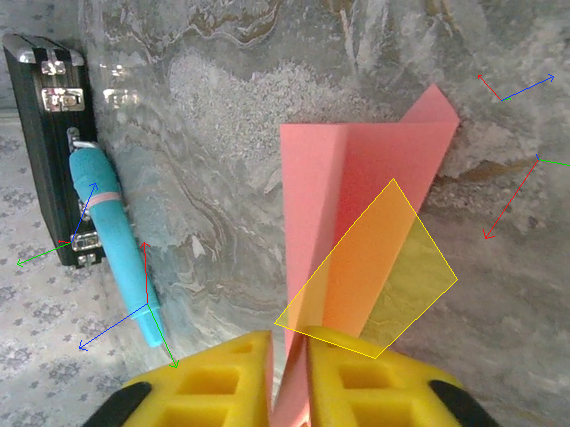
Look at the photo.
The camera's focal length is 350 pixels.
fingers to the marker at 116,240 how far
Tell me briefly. Close to 33.7 centimetres.
